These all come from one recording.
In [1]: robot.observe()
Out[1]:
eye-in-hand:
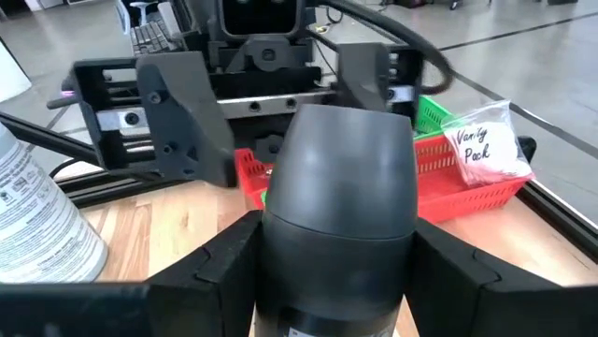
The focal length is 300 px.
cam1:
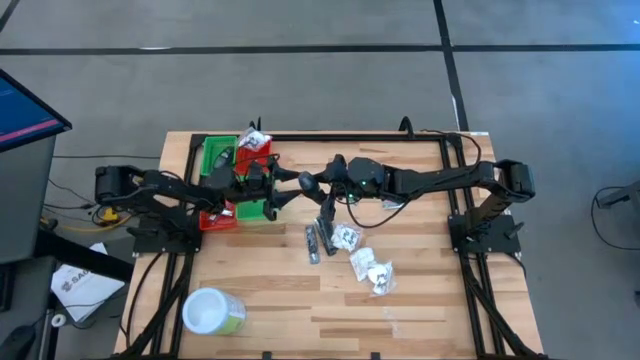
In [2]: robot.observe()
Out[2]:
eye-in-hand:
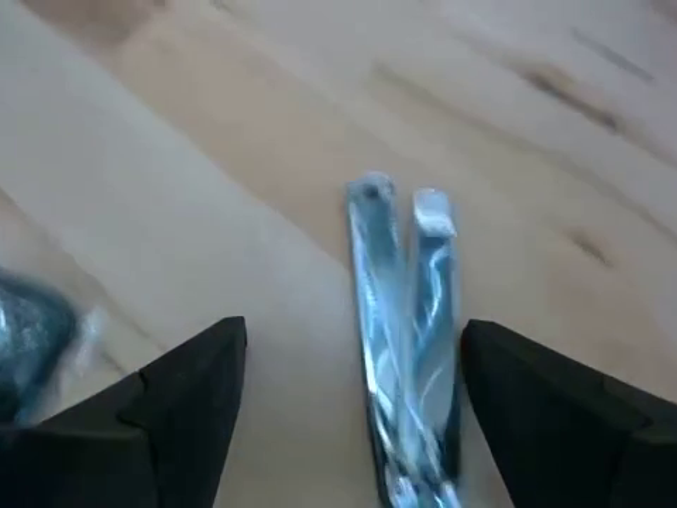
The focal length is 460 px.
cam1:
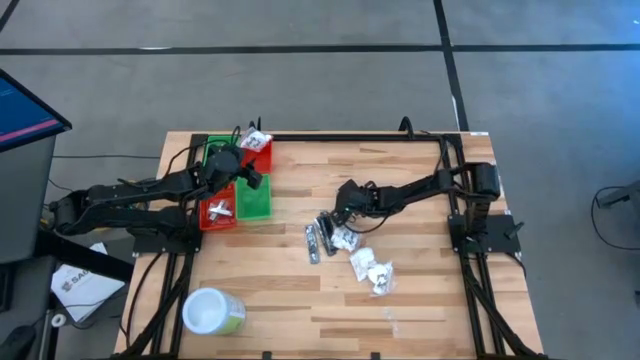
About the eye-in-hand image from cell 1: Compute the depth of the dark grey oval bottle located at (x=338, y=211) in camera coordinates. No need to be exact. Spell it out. Seven centimetres.
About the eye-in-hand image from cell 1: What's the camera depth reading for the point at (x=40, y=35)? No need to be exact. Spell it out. Four hundred sixty-three centimetres.
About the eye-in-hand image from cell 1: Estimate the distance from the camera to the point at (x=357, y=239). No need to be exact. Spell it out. Seven centimetres.
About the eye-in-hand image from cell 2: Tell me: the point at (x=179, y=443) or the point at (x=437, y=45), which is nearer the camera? The point at (x=179, y=443).
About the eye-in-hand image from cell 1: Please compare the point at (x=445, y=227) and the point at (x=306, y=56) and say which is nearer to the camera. The point at (x=306, y=56).
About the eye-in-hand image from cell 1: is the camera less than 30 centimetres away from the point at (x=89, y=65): Yes.
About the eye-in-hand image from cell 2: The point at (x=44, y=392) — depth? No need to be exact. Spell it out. Ten centimetres.
